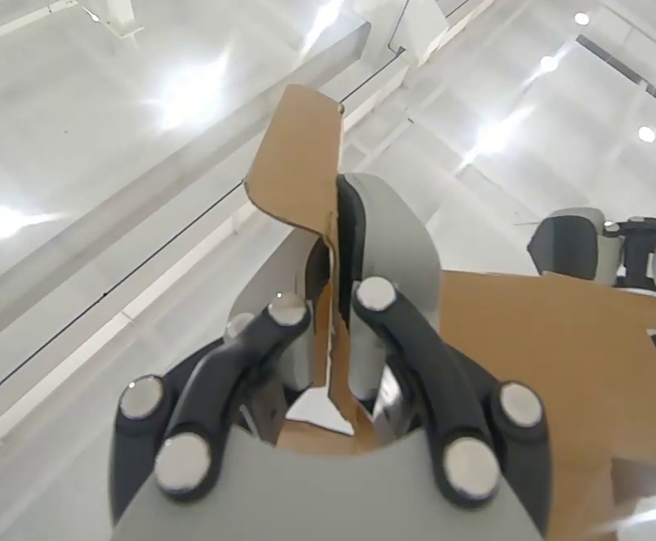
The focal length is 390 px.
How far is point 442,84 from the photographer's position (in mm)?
5117

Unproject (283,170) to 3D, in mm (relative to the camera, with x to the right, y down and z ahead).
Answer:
(-12, -30, 113)

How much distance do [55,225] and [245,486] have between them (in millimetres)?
4659

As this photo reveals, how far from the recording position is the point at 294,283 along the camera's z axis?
0.10m

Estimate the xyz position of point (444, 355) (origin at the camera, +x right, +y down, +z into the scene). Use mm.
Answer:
(23, 16, 80)

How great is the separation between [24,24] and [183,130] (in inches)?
74.30

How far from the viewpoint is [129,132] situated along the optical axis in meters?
3.90

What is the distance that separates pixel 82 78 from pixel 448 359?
15.498 feet

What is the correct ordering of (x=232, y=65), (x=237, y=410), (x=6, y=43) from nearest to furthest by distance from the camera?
1. (x=237, y=410)
2. (x=6, y=43)
3. (x=232, y=65)

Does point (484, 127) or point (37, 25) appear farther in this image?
point (484, 127)

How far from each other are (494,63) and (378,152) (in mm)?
2176

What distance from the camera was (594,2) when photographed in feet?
16.78

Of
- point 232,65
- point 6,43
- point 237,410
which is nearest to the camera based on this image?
point 237,410

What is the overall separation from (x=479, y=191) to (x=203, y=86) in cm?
350.4

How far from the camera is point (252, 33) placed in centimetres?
439.7

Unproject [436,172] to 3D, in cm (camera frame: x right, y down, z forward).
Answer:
(139.2, -122.3, 475.5)

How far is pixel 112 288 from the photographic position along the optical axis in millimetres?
4162

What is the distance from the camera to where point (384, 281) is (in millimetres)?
90

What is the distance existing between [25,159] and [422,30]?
4872 millimetres

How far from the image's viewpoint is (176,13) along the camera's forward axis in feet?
13.05

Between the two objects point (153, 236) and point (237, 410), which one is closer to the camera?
point (237, 410)

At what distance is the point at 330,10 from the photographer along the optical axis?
4712 mm

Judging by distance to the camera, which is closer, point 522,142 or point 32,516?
point 32,516
